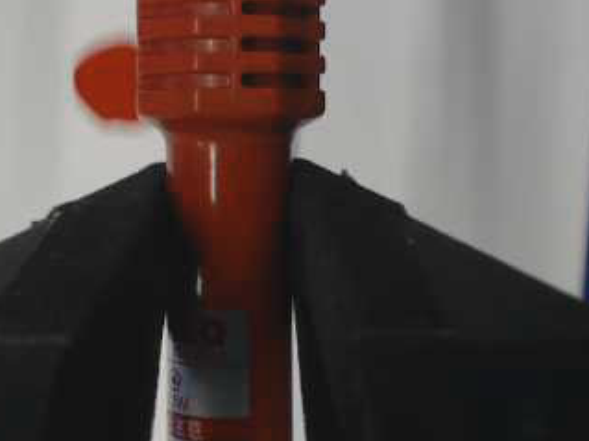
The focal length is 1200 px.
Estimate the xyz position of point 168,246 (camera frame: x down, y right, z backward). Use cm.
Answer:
(0.3, -1.6, -15.3)

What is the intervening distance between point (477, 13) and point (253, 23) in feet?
0.406

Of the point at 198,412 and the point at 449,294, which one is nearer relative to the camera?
the point at 449,294

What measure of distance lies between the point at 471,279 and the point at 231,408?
0.058m

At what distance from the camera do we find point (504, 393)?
0.256ft

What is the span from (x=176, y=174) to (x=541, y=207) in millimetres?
140

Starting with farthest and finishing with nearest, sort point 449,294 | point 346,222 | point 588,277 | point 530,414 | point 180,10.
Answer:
point 588,277, point 180,10, point 346,222, point 449,294, point 530,414

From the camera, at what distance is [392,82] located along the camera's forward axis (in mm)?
259

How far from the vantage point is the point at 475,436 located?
0.246ft

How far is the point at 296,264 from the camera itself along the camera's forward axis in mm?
150

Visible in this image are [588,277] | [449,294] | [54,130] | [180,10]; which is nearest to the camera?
[449,294]

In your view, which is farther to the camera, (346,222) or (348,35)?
(348,35)

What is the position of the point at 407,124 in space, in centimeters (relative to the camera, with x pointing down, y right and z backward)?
(-2.1, 2.4, -26.2)

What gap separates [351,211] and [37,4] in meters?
0.121

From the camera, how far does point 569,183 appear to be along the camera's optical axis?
27.4cm

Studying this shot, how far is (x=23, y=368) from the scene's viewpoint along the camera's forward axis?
0.257 feet

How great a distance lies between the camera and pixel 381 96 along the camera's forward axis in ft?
0.849

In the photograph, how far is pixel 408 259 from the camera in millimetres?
109

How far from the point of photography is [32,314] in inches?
3.65

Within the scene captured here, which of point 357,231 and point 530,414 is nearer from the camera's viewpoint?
point 530,414

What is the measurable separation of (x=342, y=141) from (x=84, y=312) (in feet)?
0.558

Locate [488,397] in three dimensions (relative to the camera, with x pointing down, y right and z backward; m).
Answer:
(0.011, 0.012, -0.078)

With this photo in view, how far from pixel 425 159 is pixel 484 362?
0.186 meters
